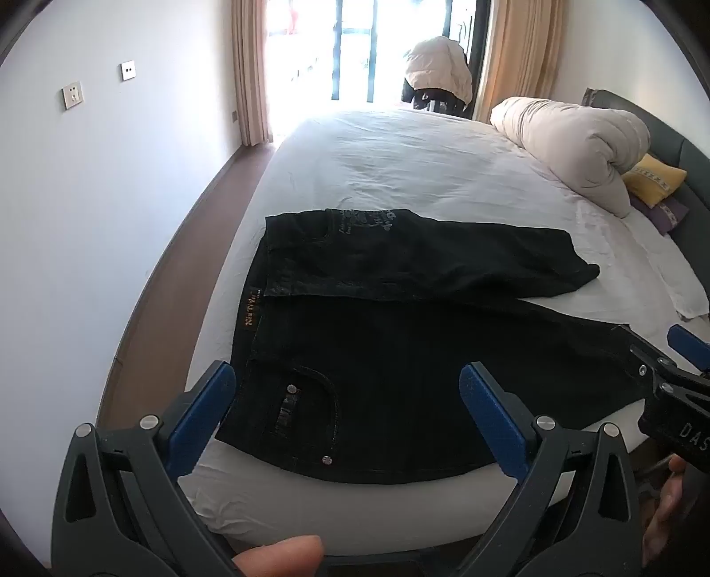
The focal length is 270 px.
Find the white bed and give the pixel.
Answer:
(399, 168)

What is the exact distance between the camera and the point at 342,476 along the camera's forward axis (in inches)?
8.68

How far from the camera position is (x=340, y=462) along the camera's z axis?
228mm

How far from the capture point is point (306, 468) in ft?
0.729

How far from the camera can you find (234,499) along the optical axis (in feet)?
0.641
